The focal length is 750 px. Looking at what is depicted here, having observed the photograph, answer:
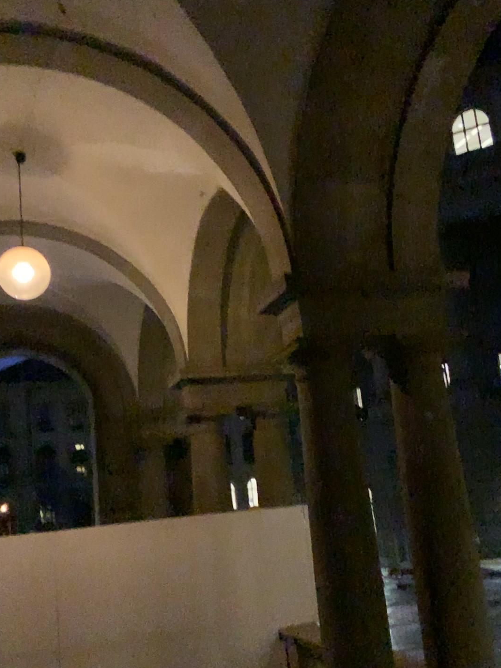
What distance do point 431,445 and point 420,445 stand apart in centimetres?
7

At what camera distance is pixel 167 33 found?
439 centimetres

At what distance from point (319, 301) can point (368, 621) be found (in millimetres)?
1911

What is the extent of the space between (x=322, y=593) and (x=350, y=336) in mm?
1555

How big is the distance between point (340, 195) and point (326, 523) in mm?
2058

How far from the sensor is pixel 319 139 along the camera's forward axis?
4.69 metres

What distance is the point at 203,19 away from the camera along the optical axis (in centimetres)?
426

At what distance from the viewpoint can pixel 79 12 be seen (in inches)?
174

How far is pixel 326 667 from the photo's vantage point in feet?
14.2

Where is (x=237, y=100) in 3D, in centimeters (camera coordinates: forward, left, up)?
(462, 8, 143)

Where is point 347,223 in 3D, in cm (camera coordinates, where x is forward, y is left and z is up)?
(488, -62, 71)

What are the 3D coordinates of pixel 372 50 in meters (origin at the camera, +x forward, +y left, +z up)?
(4.40, -0.70, 1.65)

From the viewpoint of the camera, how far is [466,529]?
4665 millimetres

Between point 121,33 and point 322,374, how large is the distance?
94.8 inches

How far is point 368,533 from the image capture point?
4.56 metres

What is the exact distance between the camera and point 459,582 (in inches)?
178

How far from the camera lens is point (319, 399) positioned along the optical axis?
4.57 meters
